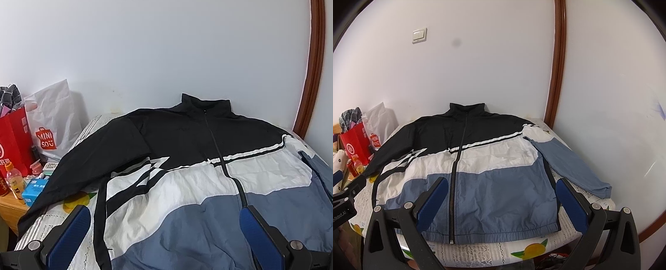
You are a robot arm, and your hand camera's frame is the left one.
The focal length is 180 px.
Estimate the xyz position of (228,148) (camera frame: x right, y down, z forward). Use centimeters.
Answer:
(19.1, 3.9, 53.7)

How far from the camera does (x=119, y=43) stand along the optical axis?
0.609m

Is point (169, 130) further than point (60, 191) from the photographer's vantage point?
Yes

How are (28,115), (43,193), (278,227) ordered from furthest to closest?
1. (28,115)
2. (43,193)
3. (278,227)

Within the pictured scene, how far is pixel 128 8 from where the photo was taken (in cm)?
54.6

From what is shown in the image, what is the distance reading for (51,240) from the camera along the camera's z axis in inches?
2.46

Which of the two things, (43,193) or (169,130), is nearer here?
(43,193)

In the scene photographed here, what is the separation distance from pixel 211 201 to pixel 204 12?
0.639m

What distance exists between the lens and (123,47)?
0.615 m

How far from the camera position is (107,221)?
266mm

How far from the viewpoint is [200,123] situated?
661 mm

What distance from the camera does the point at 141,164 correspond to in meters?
0.420

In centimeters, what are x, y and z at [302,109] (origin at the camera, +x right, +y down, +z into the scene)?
(66.0, -14.1, 69.9)

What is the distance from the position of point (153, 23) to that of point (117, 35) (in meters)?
0.139

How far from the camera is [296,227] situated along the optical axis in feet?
0.863

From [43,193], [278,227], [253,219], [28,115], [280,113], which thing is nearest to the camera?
[253,219]

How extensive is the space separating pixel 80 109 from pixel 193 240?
26.86 inches

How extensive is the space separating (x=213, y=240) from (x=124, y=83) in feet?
2.023

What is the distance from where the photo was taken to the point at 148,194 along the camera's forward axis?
343 mm

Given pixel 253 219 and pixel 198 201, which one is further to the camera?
pixel 198 201

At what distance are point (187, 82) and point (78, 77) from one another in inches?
17.17

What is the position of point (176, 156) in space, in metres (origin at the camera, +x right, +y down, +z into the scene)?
(0.027, 0.055, 0.463)

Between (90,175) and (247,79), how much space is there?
66.6cm
